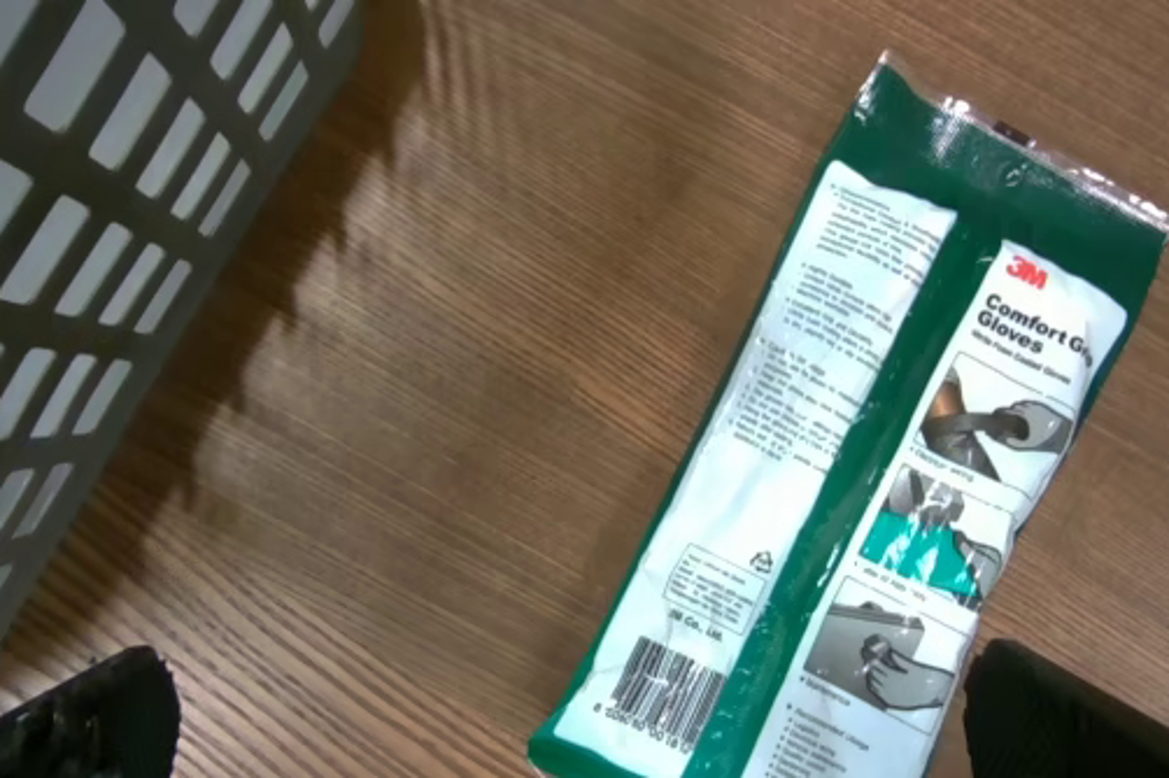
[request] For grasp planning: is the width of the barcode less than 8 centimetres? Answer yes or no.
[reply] Yes.
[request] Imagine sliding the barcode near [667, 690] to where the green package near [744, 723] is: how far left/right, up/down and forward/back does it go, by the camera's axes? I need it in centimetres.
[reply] 2.8 centimetres right; 1.3 centimetres down; 0.2 centimetres forward.
